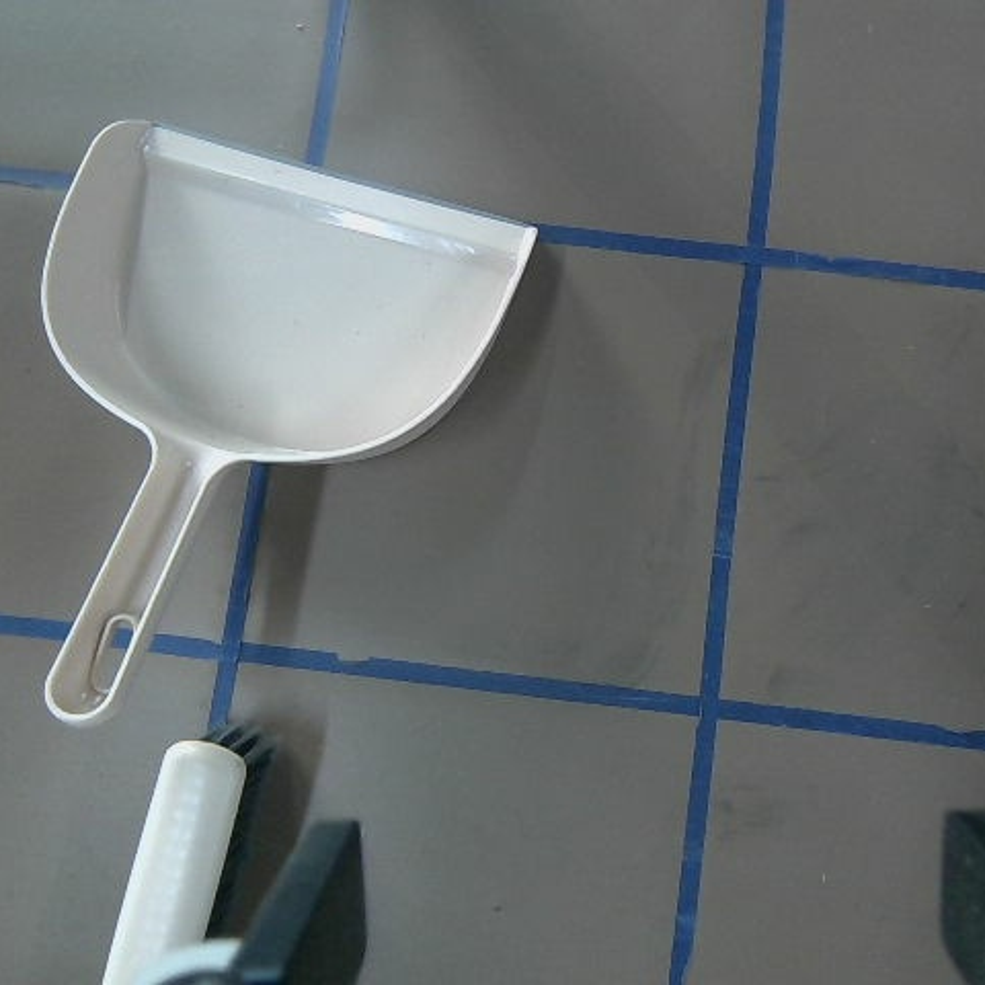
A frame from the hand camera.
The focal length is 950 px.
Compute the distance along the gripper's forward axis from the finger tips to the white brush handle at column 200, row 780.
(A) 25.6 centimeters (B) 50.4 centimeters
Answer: A
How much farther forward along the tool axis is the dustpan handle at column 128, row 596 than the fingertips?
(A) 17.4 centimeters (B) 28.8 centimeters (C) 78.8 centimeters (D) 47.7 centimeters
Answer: B
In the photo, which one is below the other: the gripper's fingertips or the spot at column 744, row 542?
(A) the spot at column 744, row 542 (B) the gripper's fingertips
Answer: B
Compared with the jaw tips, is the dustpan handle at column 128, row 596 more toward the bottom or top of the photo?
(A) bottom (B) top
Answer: B
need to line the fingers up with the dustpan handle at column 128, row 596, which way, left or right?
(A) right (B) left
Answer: B
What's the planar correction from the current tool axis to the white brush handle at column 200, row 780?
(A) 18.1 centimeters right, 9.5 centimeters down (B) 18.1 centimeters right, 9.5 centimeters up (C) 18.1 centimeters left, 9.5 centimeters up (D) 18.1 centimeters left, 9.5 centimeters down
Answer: D
